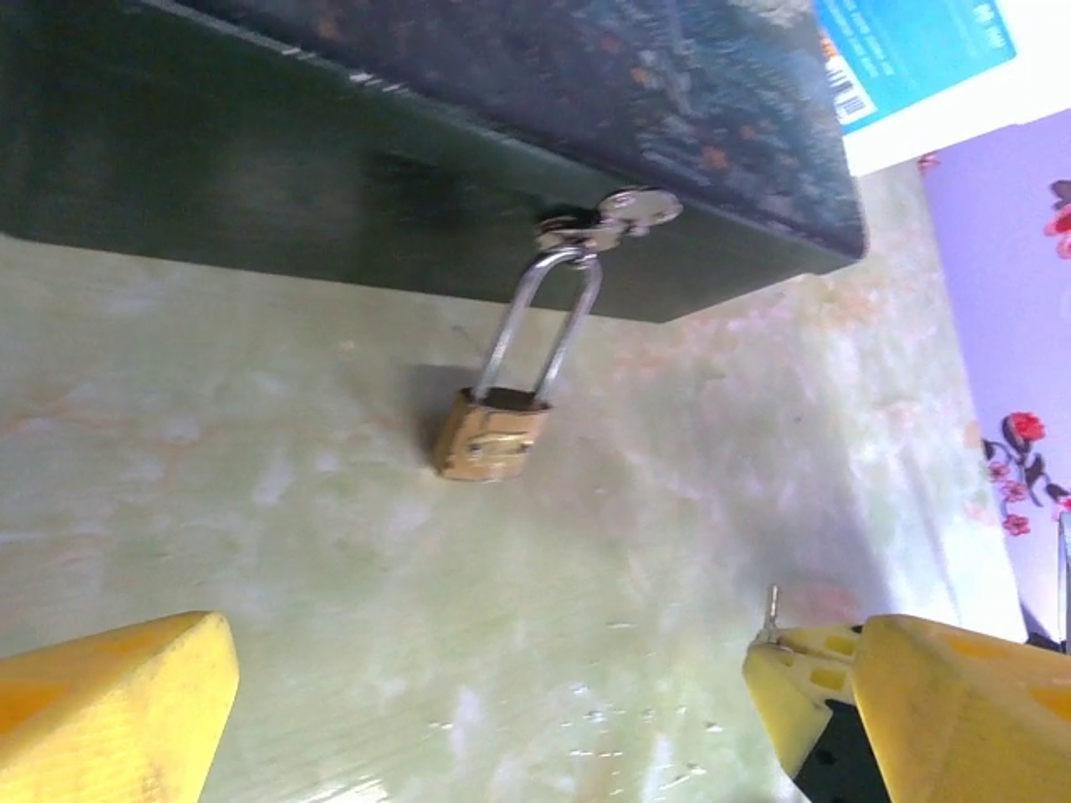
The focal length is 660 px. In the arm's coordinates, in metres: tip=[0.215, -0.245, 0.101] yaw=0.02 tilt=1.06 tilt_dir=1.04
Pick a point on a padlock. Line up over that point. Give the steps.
Padlock: at (494, 432)
Going straight down, the gripper lands at: (290, 609)
Offset right in the picture ≈ 0.042 m
Offset up in the picture ≈ 0.049 m
Picture right, in the arm's axes = (cos(yaw), sin(yaw)) = (cos(0.02), sin(0.02)) = (1.000, 0.020)
Picture up, in the arm's axes = (-sin(yaw), cos(yaw)) = (-0.020, 1.000)
Move = offset right × picture right + offset up × picture up = 0.042 × (1.000, 0.020) + 0.049 × (-0.020, 1.000) = (0.041, 0.050) m
Target = tip + move = (0.215, -0.245) + (0.041, 0.050) = (0.256, -0.195) m
Length of the move = √(0.041² + 0.050²) = 0.065 m
Lined up already (within 0.02 m)? 0.065 ≥ 0.02, so no
